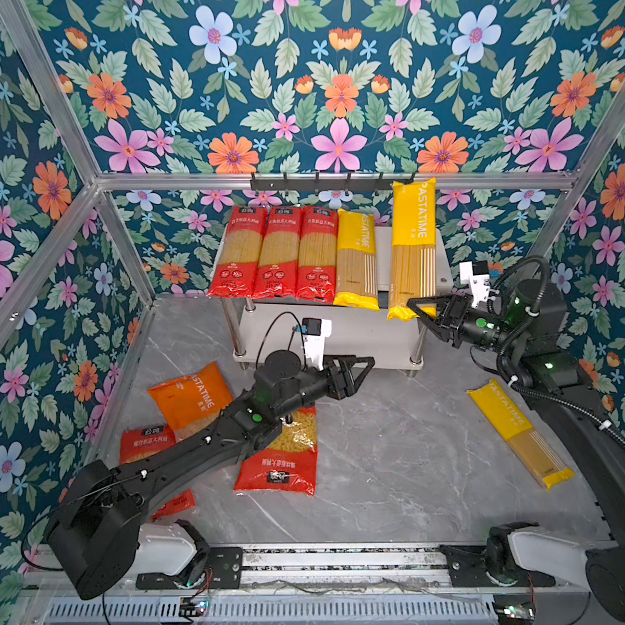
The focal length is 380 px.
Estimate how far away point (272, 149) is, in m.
0.901
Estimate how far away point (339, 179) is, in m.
0.940
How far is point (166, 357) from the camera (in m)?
1.088
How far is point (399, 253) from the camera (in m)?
0.709
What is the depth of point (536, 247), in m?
1.093
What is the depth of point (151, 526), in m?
0.566
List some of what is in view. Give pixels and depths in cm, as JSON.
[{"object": "aluminium base rail", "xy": [299, 566], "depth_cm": 76.8}]
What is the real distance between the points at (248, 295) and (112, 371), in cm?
59.6
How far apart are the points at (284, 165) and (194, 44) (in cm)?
29.4
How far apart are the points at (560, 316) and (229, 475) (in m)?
0.730
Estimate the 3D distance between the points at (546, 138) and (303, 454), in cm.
92.4
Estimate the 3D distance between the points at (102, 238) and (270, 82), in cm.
59.5
